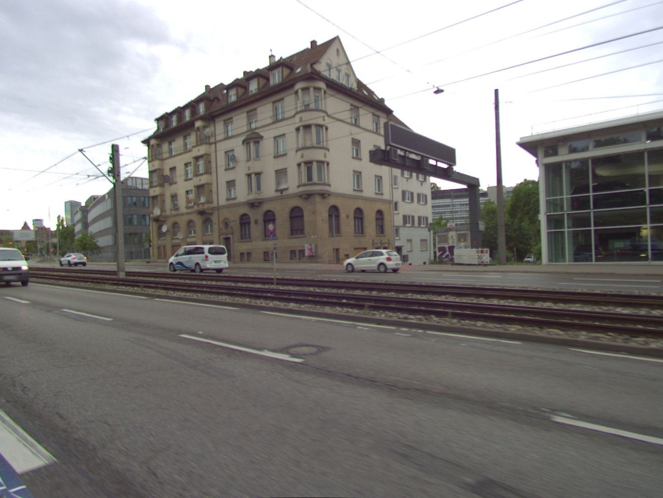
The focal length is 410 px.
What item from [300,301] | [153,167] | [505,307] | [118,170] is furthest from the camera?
[153,167]

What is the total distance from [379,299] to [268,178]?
101 ft

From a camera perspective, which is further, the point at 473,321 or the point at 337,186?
the point at 337,186

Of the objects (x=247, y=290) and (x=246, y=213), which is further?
(x=246, y=213)

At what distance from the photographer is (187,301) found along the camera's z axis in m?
12.8

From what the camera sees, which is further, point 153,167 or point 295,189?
point 153,167

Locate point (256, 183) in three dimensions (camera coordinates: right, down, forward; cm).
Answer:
(-749, -630, 4080)

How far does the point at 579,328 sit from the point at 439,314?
255 centimetres

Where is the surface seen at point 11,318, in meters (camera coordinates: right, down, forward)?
(-8.04, 1.69, 10.00)

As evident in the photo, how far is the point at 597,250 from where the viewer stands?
81.9 feet

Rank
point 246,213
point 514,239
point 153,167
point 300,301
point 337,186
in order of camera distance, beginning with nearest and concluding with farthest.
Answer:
1. point 300,301
2. point 337,186
3. point 246,213
4. point 153,167
5. point 514,239

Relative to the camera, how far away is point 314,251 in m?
36.6

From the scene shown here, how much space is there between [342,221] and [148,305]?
1119 inches

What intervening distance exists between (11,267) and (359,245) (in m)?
28.7

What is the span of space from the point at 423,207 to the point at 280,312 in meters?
45.8

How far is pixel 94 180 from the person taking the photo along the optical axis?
25.3 metres

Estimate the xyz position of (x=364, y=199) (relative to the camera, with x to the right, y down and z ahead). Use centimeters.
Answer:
(337, -494, 4264)

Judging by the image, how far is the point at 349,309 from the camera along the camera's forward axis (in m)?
10.3

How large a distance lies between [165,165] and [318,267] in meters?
28.6

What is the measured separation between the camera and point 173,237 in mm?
50833

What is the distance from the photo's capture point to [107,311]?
1092 cm

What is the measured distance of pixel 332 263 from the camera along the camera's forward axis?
3794cm

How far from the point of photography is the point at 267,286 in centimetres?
1674
